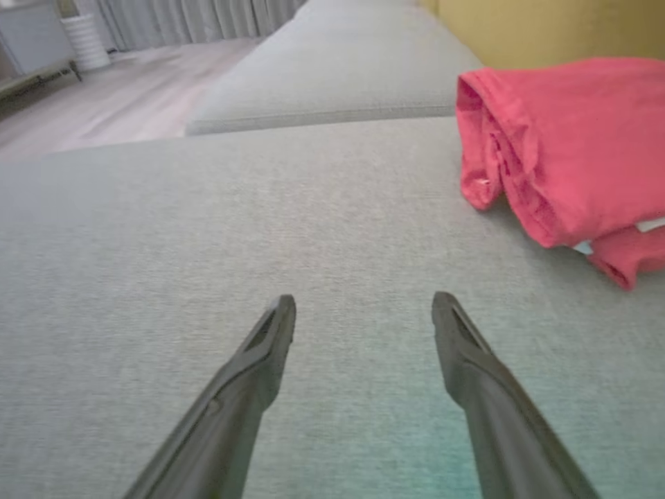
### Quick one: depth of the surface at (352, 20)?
39.3 in

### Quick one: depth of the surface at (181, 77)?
90.7 in

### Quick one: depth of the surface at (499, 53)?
27.0 in

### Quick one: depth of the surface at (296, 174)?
10.8 in

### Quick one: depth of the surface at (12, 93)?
97.8 in

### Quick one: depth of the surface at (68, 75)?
110.0 in

